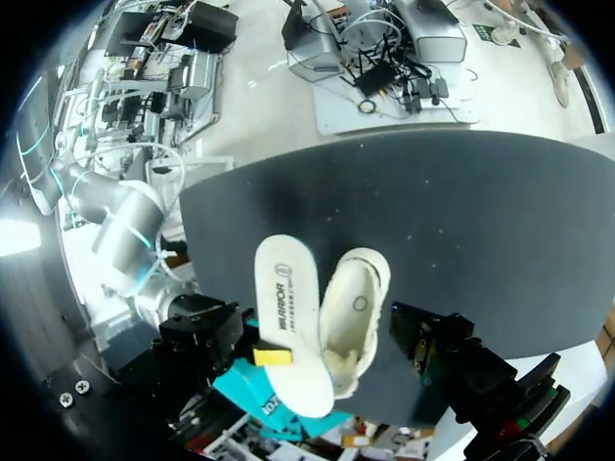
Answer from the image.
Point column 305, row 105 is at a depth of 104.4 cm.
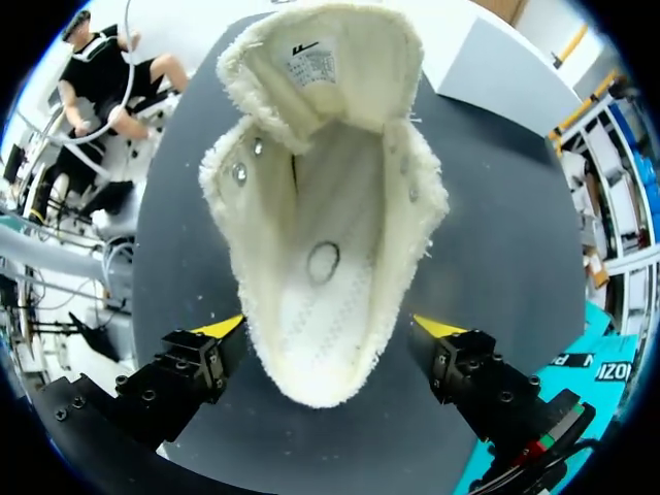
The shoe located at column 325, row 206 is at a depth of 16.5 cm.
